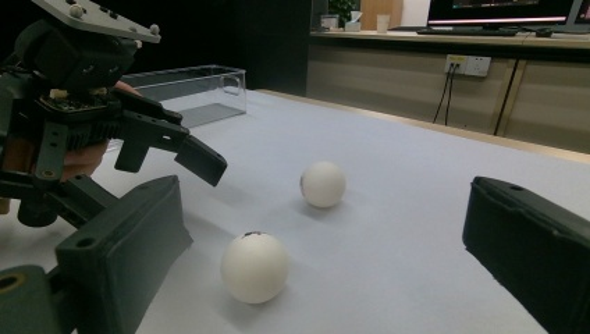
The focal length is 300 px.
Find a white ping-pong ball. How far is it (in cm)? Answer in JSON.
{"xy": [255, 260], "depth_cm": 16.0}
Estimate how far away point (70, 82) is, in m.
0.176
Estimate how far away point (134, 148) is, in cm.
22.3
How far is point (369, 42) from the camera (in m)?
1.615
